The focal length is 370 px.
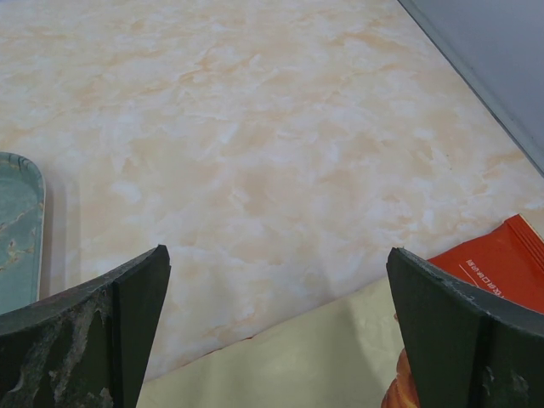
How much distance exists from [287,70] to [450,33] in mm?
206

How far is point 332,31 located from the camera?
14.48 inches

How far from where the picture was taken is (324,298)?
0.216 meters

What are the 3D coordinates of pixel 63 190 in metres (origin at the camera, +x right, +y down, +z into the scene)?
(-0.147, -0.009, 0.265)

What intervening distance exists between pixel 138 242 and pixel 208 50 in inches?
8.13

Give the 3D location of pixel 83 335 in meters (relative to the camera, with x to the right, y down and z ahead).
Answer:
(-0.044, 0.030, 0.086)

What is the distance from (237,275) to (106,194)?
0.114 meters

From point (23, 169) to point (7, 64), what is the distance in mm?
156

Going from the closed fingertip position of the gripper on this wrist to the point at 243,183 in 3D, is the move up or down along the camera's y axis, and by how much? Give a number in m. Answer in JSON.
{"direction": "up", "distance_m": 0.036}

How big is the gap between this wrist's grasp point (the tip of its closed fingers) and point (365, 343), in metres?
0.076

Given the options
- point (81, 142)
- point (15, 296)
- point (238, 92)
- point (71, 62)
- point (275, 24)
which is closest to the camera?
point (15, 296)

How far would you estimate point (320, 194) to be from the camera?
0.258 metres

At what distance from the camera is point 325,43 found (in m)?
0.356

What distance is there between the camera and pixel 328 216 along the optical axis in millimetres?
247

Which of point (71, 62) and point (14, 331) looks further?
point (71, 62)

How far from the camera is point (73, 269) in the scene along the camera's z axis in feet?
0.754

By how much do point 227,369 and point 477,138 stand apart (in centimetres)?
25.0

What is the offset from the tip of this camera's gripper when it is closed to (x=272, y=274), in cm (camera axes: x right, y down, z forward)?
(-0.2, 2.2, 7.6)

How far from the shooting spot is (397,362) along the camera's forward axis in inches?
7.01

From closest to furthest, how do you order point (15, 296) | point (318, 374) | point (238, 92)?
point (318, 374)
point (15, 296)
point (238, 92)

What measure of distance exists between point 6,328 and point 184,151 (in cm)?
21.9

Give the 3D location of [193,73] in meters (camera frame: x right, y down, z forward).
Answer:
(-0.070, -0.117, 0.334)

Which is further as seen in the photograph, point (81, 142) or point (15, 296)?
point (81, 142)

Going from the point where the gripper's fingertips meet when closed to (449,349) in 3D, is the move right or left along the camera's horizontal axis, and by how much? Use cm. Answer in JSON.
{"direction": "right", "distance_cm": 4.4}

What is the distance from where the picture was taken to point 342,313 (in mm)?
196

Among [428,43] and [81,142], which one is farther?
[428,43]

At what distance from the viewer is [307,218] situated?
9.71 inches
